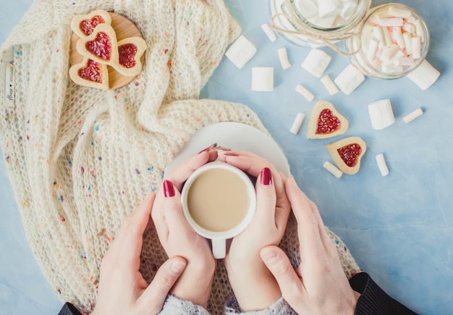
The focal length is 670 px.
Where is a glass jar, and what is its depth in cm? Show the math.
Location: (390, 42)
Edges: (354, 65), (424, 19)
Span in pixels = √((424 - 354)² + (65 - 19)²) = 84 px
Real span ≈ 10.5 cm
Depth = focal length × real span / span in pixels = 670 × 10.5 / 84 = 83.8 cm
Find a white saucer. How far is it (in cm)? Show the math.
Location: (234, 143)
Edges: (185, 143), (281, 148)
Span in pixels = √((281 - 185)² + (148 - 143)²) = 96 px
Real span ≈ 12.0 cm
Depth = focal length × real span / span in pixels = 670 × 12.0 / 96 = 83.8 cm
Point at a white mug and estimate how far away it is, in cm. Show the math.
Location: (231, 231)
Edges: (218, 161), (221, 258)
Span in pixels = √((221 - 218)² + (258 - 161)²) = 97 px
Real span ≈ 10.7 cm
Depth = focal length × real span / span in pixels = 670 × 10.7 / 97 = 73.9 cm
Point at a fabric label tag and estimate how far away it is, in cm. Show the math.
Location: (10, 85)
Edges: (9, 106), (10, 64)
Span in pixels = √((10 - 9)² + (106 - 64)²) = 42 px
Real span ≈ 5.6 cm
Depth = focal length × real span / span in pixels = 670 × 5.6 / 42 = 89.3 cm
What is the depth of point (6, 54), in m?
0.865
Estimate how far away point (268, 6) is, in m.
0.884
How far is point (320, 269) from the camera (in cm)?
79.4
